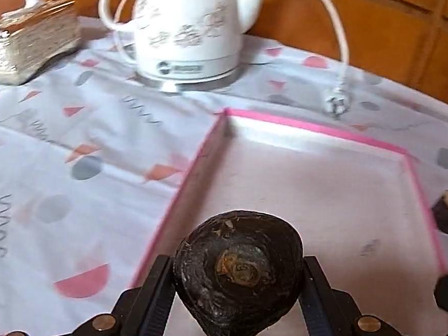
<question>If the white kettle were moved to exactly where the dark fuzzy fruit at 238,267 is, would it look smaller in the photo?
a: no
b: yes</question>
<answer>a</answer>
<question>To focus on the white kettle instead of the dark fuzzy fruit at 238,267, should a photographer set the lens nearer or farther?
a: farther
b: nearer</question>
<answer>a</answer>
